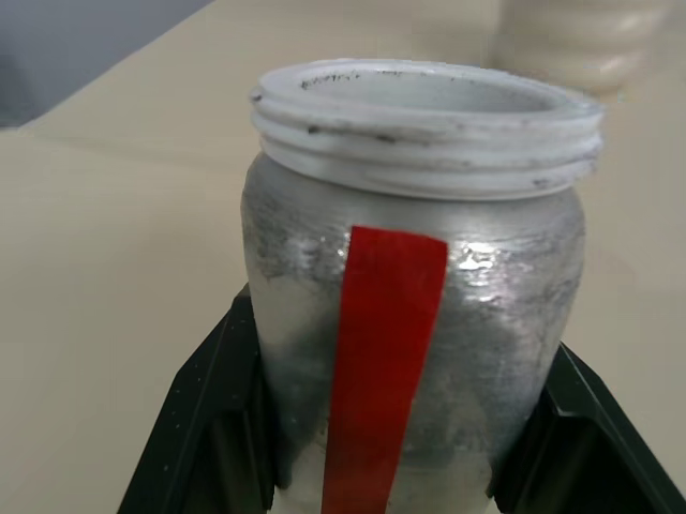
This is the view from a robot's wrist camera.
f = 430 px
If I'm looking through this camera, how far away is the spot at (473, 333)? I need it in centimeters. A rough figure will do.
about 5cm
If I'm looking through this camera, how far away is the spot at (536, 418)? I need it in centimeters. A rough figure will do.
about 6cm
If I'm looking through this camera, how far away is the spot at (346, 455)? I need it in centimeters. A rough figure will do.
about 6cm
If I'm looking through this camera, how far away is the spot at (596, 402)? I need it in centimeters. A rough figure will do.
about 6cm
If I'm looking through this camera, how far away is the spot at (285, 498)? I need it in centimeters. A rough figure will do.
about 7cm
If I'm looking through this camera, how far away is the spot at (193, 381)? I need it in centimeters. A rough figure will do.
about 6cm
